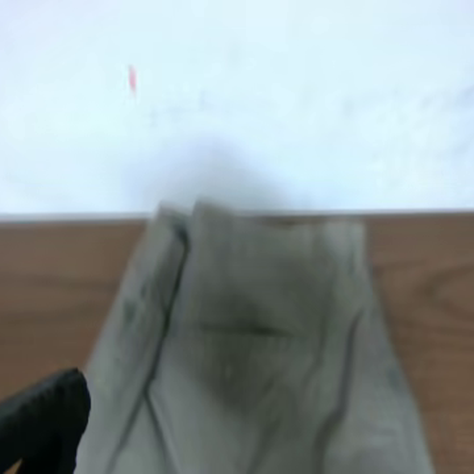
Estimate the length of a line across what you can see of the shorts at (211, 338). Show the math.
Real span: about 21.8 cm
Edge pixels: (99, 338), (387, 338)
Span in the image = 387 - 99 = 288 px
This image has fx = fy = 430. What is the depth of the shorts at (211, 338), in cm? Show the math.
Depth = focal length * real span / span in the image = 430 * 21.8 / 288 = 32.5 cm
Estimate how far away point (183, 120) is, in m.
0.383
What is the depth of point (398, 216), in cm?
47.3
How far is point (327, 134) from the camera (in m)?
0.396
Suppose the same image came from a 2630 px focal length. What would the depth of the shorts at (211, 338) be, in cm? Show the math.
Depth = focal length * real span / span in the image = 2630 * 21.8 / 288 = 199.1 cm
